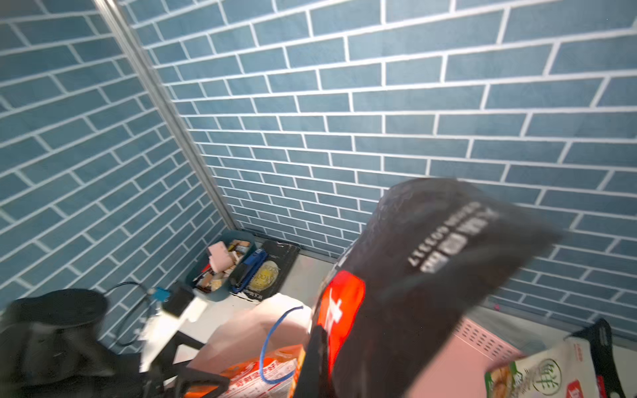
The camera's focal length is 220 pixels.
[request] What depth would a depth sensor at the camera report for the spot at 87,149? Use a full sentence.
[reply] The depth of the spot at 87,149 is 530 mm.
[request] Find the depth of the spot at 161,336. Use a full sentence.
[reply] From the look of it, the spot at 161,336 is 278 mm from the camera.
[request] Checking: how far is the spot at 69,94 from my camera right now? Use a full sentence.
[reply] Seen from the camera, the spot at 69,94 lies at a depth of 492 mm.
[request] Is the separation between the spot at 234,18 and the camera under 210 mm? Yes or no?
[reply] no
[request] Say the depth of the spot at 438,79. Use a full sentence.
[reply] From where the picture was taken, the spot at 438,79 is about 362 mm away.
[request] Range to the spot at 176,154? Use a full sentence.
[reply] The distance from the camera to the spot at 176,154 is 715 mm.
